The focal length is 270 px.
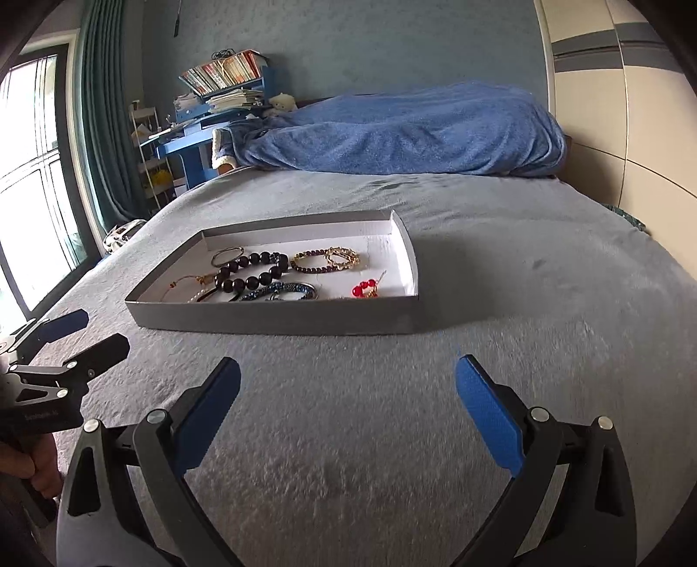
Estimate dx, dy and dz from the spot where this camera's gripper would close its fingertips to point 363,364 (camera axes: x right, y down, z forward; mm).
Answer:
(11, 19, 55)

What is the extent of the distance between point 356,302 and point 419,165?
792 millimetres

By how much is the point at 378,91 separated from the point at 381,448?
5.951 feet

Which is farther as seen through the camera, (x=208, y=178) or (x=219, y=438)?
(x=208, y=178)

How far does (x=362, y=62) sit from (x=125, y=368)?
186.6cm

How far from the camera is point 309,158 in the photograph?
915 mm

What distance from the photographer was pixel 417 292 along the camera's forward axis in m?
0.187

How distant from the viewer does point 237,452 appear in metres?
0.129

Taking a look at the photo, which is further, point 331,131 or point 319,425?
point 331,131

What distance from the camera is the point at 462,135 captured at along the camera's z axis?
2.490ft

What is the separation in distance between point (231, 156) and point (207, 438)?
1.100 m

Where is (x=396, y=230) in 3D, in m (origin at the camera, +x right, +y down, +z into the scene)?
(0.060, -0.066, 0.306)

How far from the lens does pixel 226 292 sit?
0.883ft

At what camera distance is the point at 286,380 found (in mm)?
177

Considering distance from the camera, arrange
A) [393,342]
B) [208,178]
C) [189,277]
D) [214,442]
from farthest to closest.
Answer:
[208,178], [189,277], [393,342], [214,442]

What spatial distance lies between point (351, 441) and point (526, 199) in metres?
0.637

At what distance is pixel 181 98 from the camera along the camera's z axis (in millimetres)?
1284

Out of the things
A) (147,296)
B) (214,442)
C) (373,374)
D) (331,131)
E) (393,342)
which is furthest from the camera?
(331,131)

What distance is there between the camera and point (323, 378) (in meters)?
0.176

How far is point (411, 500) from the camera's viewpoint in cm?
10.0

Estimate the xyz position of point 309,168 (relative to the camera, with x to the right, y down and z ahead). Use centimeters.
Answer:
(-13.1, -43.5, 92.0)

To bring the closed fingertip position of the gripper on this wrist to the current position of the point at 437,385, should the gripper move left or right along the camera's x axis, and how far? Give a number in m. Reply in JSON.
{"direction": "right", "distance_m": 0.059}

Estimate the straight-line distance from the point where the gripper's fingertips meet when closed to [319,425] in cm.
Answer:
5.3

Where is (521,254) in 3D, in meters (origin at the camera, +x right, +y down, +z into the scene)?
(0.230, -0.041, 0.294)

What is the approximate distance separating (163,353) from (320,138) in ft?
3.095

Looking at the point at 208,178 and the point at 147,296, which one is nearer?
the point at 147,296

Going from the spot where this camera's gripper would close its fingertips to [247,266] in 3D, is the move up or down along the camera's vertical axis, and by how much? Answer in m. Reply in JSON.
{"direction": "up", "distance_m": 0.062}
